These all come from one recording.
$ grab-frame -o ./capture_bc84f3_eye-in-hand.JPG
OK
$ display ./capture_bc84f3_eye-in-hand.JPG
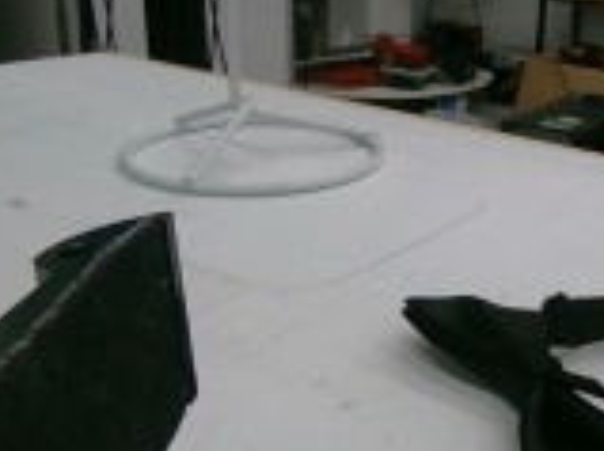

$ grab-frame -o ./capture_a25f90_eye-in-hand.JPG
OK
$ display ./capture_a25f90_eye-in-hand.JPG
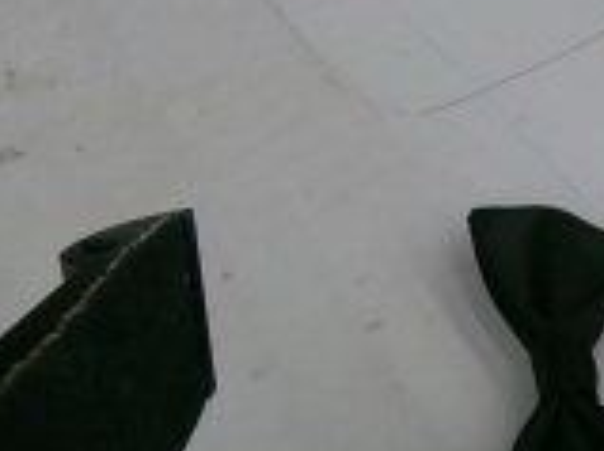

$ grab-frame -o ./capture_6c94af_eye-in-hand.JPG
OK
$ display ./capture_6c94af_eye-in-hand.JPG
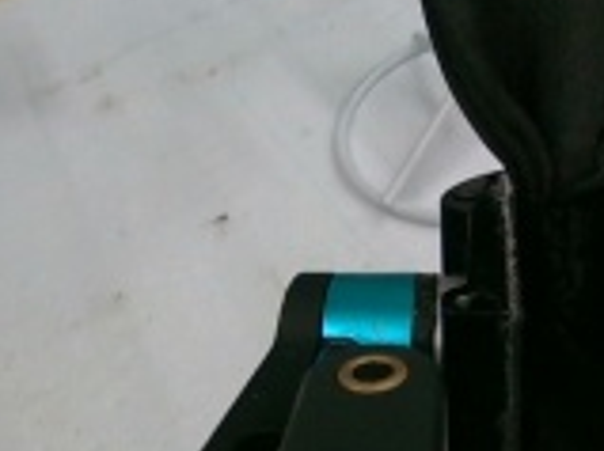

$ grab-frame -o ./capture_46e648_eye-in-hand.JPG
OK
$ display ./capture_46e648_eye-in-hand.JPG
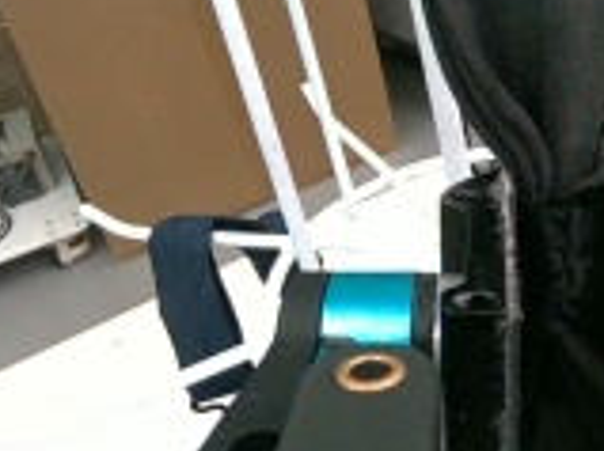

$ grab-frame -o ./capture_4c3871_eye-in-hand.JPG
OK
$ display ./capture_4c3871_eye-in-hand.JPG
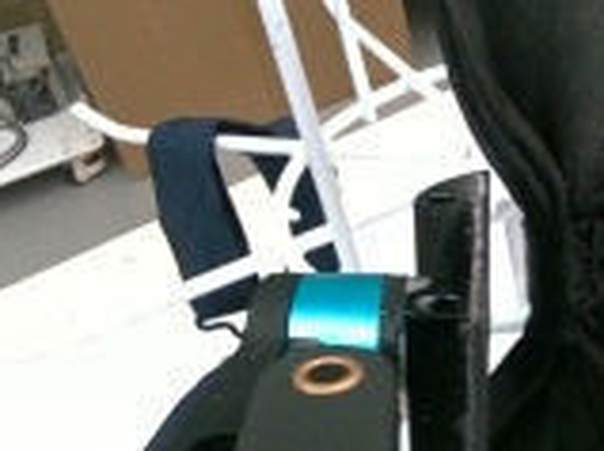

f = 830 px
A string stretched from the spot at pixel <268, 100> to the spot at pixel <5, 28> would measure 93.9 cm.
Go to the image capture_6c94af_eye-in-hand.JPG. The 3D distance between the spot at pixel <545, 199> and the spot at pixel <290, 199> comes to 27.2 cm.
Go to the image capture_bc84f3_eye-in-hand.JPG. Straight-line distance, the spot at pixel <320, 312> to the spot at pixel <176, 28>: 117.9 cm.
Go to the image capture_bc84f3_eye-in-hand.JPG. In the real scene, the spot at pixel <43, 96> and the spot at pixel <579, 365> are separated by 46.0 cm, point to point.
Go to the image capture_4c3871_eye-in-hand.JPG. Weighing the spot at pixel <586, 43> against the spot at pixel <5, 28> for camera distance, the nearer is the spot at pixel <586, 43>.
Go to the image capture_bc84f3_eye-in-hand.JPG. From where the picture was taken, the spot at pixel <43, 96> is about 60.7 cm away.
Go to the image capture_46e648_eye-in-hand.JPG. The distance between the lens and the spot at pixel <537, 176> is 8.7 cm.
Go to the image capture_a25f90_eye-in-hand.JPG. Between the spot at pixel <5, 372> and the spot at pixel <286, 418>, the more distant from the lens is the spot at pixel <286, 418>.
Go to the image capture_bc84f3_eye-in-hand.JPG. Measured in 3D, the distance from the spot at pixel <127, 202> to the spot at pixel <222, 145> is 7.2 cm.
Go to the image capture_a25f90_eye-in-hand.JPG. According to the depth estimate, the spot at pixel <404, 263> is 23.7 cm from the camera.
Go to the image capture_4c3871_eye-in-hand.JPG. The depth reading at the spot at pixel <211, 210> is 19.9 cm.
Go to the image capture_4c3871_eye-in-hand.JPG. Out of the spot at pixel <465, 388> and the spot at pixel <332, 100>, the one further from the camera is the spot at pixel <332, 100>.
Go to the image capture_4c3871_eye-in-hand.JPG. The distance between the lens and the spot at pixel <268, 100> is 207.0 cm.
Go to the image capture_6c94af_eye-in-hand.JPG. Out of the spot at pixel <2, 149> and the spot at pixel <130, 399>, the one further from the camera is the spot at pixel <2, 149>.
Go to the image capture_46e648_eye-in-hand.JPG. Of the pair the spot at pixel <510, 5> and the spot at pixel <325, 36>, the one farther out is the spot at pixel <325, 36>.
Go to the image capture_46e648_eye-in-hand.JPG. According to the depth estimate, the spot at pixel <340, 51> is 203.8 cm from the camera.
